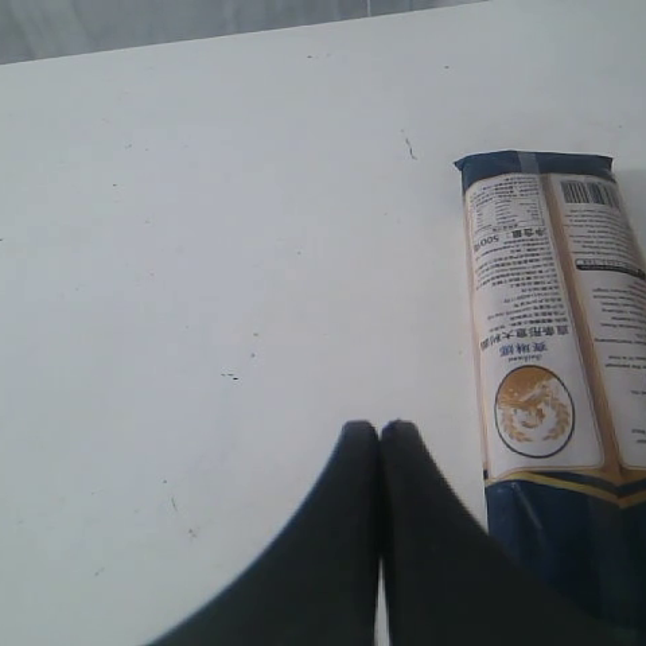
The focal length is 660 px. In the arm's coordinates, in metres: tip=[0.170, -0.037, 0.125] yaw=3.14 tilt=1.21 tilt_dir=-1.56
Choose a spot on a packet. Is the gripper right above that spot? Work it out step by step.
Packet: at (573, 350)
Going straight down, the gripper lands: below the picture
Offset right in the picture ≈ 0.081 m
Offset up in the picture ≈ 0.128 m
Picture right, in the arm's axes = (cos(yaw), sin(yaw)) = (cos(3.14), sin(3.14)) = (-1.000, 0.002)
Picture up, in the arm's axes = (-sin(yaw), cos(yaw)) = (-0.002, -1.000)
Move = offset right · picture right + offset up · picture up = 0.081 · (-1.000, 0.002) + 0.128 · (-0.002, -1.000) = (-0.081, -0.128) m
Goal = tip + move = (0.170, -0.037) + (-0.081, -0.128) = (0.089, -0.165) m
Distance to move = √((-0.081)² + (-0.128)²) = 0.151 m
Lined up (within 0.02 m)? 0.151 ≥ 0.02, so no
